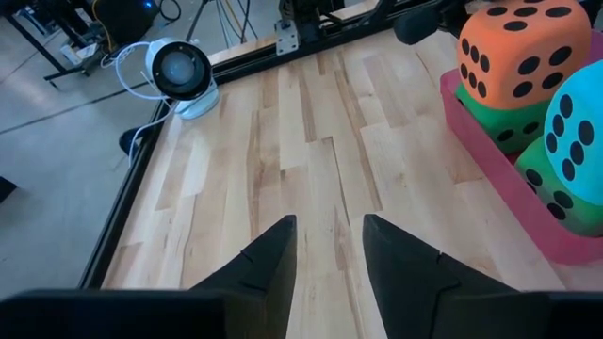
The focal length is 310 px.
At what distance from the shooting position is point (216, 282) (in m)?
0.061

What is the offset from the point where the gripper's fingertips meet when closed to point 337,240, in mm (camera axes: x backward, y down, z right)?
(-252, 62, 30)

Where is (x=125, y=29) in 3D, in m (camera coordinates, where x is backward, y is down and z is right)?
(-3.812, -1.801, -2.251)

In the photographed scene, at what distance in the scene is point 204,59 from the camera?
0.574m

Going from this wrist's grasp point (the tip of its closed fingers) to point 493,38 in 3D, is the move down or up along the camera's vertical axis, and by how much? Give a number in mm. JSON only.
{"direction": "up", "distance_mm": 139}

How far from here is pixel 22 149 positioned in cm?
303.1

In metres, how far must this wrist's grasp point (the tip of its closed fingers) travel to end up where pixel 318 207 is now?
0.293

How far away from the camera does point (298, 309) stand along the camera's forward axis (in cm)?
32.4

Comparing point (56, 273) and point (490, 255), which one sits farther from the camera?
point (56, 273)

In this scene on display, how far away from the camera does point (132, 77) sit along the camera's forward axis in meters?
3.273

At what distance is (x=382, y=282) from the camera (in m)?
0.088

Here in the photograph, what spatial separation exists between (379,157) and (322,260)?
16.5cm

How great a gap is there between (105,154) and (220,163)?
8.050 feet

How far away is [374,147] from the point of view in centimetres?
43.9

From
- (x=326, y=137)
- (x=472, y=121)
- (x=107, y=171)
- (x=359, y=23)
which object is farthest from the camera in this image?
(x=107, y=171)

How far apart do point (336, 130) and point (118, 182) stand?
219.6 centimetres

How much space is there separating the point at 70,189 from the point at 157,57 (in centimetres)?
234.3

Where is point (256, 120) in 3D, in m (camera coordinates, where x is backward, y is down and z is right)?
(-0.573, -0.098, -0.089)

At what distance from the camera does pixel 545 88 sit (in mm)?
283

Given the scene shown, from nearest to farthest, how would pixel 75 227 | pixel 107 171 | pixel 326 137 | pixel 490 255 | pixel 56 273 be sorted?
pixel 490 255
pixel 326 137
pixel 56 273
pixel 75 227
pixel 107 171

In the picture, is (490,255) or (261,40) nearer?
(490,255)

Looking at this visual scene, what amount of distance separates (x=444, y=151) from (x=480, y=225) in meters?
0.114

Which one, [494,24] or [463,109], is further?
[463,109]

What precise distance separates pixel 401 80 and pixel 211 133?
36.2 cm

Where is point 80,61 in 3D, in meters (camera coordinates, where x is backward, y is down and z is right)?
(-3.663, -1.343, -2.713)

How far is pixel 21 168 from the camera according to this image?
9.078 ft

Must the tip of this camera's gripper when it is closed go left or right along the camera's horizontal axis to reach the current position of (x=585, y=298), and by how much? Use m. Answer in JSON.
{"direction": "right", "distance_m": 0.023}
